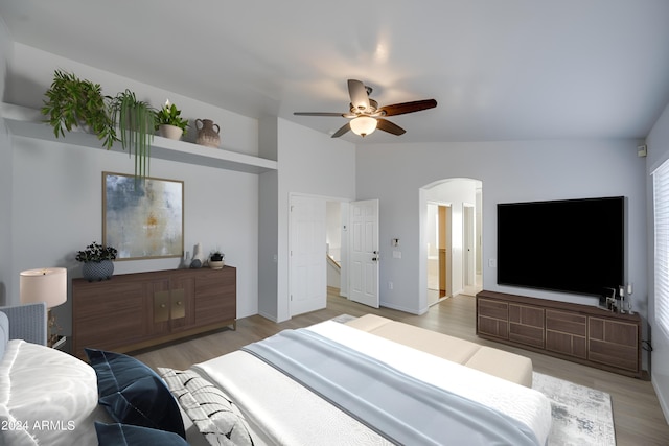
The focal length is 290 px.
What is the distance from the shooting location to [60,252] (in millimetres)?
3018

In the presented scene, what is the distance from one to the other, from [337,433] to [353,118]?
2.41 metres

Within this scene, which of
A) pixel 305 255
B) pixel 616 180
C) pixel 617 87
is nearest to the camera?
pixel 617 87

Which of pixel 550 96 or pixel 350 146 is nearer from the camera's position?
pixel 550 96

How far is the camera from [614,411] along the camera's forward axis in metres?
2.30

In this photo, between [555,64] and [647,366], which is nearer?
[555,64]

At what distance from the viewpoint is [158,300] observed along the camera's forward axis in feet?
10.8

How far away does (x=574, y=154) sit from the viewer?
3.35 metres

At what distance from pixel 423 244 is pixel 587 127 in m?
2.54

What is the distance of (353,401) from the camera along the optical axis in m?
1.42

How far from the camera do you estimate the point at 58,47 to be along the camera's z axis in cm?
278

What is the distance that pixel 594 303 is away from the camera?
3.24 m

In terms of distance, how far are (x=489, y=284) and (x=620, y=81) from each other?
2713 millimetres

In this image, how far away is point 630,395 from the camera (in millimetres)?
2514

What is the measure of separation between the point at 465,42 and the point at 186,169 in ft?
11.6

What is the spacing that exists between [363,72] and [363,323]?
2227 mm

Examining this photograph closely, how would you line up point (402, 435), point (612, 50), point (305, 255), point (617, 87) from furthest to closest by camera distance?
point (305, 255) → point (617, 87) → point (612, 50) → point (402, 435)

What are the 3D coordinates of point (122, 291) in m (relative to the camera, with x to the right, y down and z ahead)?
(-2.20, 0.72, 3.02)

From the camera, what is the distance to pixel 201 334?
12.5 ft

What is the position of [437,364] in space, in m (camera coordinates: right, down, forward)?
(0.65, 0.89, 1.83)

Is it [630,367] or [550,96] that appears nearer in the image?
[550,96]

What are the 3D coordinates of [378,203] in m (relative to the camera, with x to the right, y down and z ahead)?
(0.78, -0.35, 5.12)

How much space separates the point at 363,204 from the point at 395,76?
2938mm
